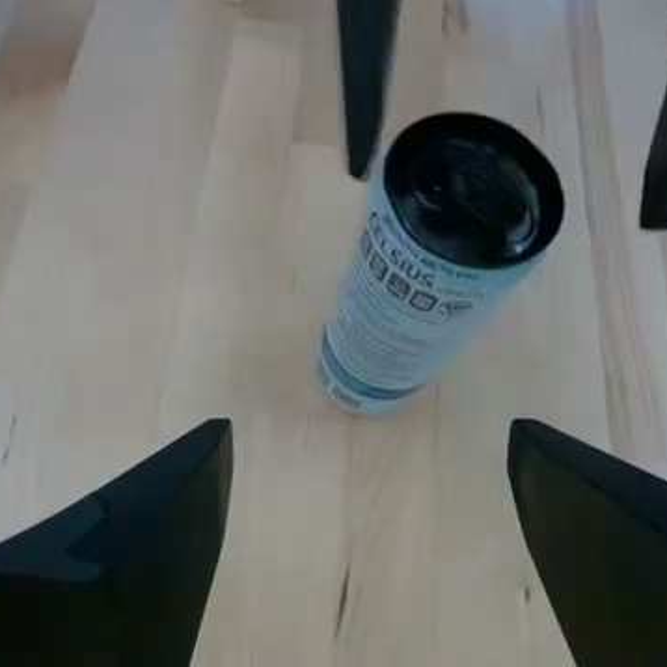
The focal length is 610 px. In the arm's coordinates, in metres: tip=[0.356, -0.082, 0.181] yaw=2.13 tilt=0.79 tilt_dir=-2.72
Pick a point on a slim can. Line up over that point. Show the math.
Slim can: pixel (466, 198)
Going straight down, the gripper lands at: (282, 549)
Offset right in the picture: about 0.038 m
Offset up in the picture: about 0.080 m
Picture right, in the arm's axes = (cos(yaw), sin(yaw)) = (cos(2.13), sin(2.13)) = (-0.531, 0.848)
Picture up, in the arm's axes = (-sin(yaw), cos(yaw)) = (-0.848, -0.531)
Move = offset right * picture right + offset up * picture up = 0.038 * (-0.531, 0.848) + 0.080 * (-0.848, -0.531) = (-0.088, -0.010) m
Target = tip + move = (0.356, -0.082) + (-0.088, -0.010) = (0.268, -0.092) m
Length of the move = sqrt((-0.088)^2 + (-0.010)^2) = 0.089 m
Lined up before moving (within 0.02 m)? 0.089 >= 0.02, so no
